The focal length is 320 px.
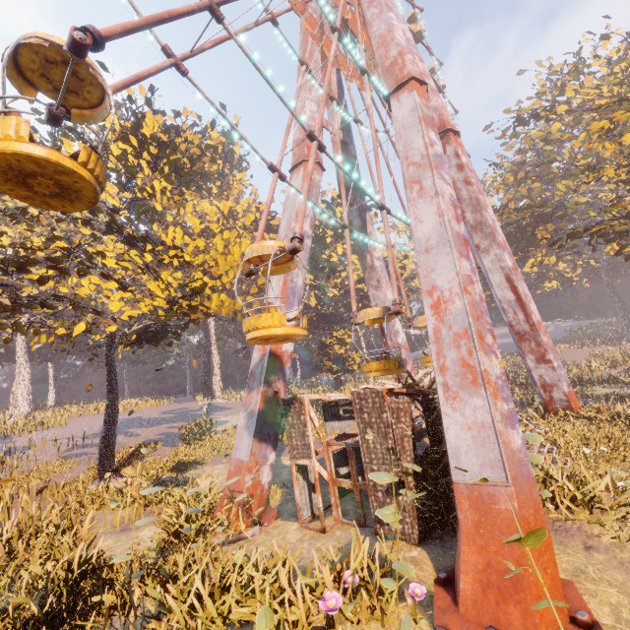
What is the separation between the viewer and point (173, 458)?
18609 mm

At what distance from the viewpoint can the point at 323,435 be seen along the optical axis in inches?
409

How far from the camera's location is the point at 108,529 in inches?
443

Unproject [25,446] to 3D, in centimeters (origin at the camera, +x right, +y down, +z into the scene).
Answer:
(-2179, 988, 2367)

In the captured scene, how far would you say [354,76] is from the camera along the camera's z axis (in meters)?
19.8

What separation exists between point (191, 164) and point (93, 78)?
45.3 ft

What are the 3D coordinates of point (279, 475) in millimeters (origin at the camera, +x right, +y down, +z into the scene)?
(-1687, 7556, 14789)

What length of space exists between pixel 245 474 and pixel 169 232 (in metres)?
10.0

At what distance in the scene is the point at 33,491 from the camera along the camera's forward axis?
14664 millimetres

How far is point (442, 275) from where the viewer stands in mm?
8438

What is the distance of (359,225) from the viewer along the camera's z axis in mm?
19875

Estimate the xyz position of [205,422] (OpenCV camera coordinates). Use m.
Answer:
(-9.46, 9.29, 27.16)

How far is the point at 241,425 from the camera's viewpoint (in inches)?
473

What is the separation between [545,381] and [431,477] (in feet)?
40.0

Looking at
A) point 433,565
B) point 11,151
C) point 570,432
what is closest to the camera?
point 11,151

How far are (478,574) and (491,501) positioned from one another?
1.23 m

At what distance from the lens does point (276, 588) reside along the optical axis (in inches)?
264

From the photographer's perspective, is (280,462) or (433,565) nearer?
(433,565)

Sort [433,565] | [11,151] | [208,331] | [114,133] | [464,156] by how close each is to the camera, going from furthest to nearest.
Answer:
[208,331] → [114,133] → [464,156] → [433,565] → [11,151]

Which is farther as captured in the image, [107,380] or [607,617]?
[107,380]

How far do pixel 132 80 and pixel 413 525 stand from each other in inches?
528

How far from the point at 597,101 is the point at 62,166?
38198mm

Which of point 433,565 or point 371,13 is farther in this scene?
point 371,13
